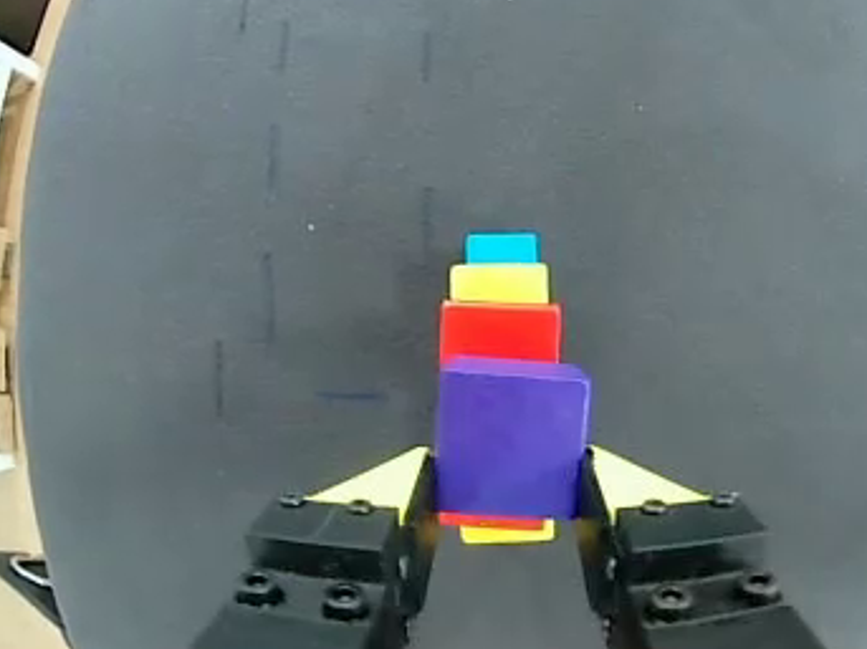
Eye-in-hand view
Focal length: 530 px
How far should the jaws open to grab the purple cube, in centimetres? Around 3.2 cm, I'd say.
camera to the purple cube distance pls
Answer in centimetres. That's 10.9 cm.
